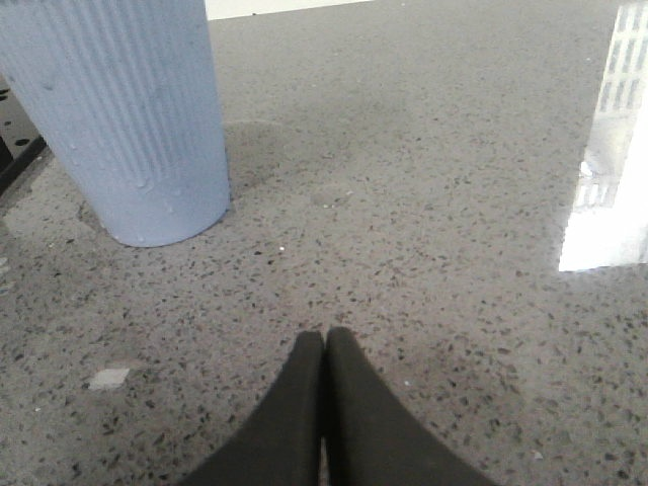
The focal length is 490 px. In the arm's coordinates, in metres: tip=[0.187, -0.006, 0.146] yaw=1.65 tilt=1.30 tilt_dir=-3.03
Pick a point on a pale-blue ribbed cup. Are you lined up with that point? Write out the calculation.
Pale-blue ribbed cup: pixel (122, 111)
Going straight down, the gripper lands at: (347, 438)
Error right in the image ≈ -0.063 m
Error up in the image ≈ 0.084 m
Image right, in the arm's axes = (cos(yaw), sin(yaw)) = (cos(1.65), sin(1.65)) = (-0.079, 0.997)
Image up, in the arm's axes = (-sin(yaw), cos(yaw)) = (-0.997, -0.079)
Move = error right × image right + error up × image up = -0.063 × (-0.079, 0.997) + 0.084 × (-0.997, -0.079) = (-0.079, -0.069) m
New position = tip + move = (0.187, -0.006) + (-0.079, -0.069) = (0.108, -0.075) m
Length of the move = √((-0.079)² + (-0.069)²) = 0.105 m
Lined up (within 0.02 m)? 0.105 ≥ 0.02, so no
